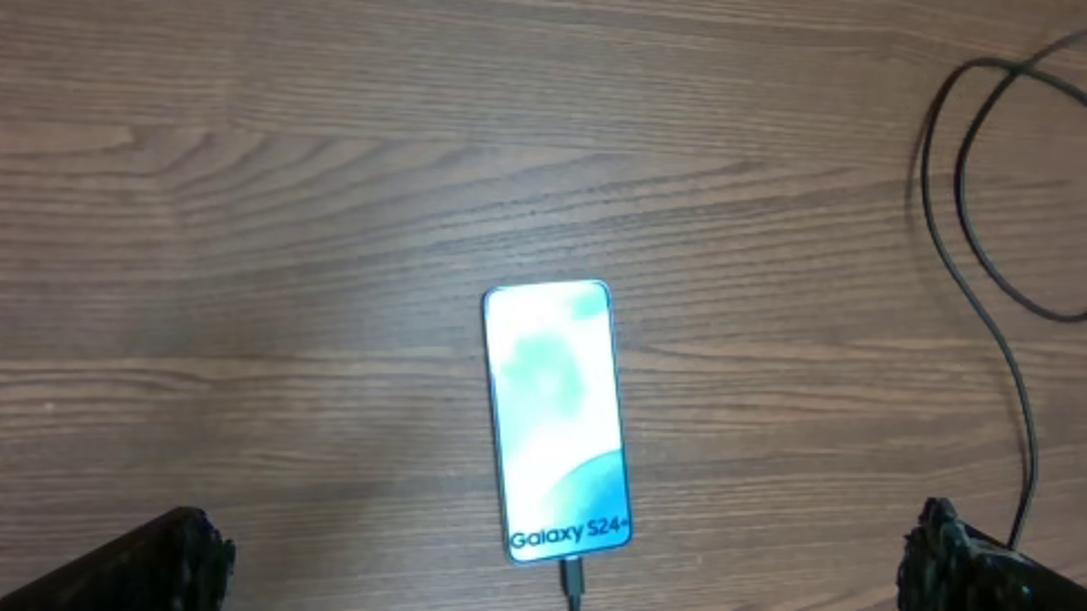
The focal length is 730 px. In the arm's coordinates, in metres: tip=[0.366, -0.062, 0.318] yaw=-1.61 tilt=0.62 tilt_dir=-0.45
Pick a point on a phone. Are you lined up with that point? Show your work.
Phone: at (550, 325)
Spot straight below the gripper: (408, 413)
Gap right in the image ≈ 0.078 m
Gap up in the image ≈ 0.051 m
Image right, in the arm's axes = (cos(yaw), sin(yaw)) = (cos(-1.61), sin(-1.61)) = (-0.039, -0.999)
Image up, in the arm's axes = (-sin(yaw), cos(yaw)) = (0.999, -0.039)
Move = gap right × image right + gap up × image up = 0.078 × (-0.039, -0.999) + 0.051 × (0.999, -0.039) = (0.048, -0.080) m
Target = tip + move = (0.366, -0.062) + (0.048, -0.080) = (0.414, -0.142) m
Length of the move = √(0.048² + (-0.080)²) = 0.093 m
Lined up (within 0.02 m)? 0.093 ≥ 0.02, so no
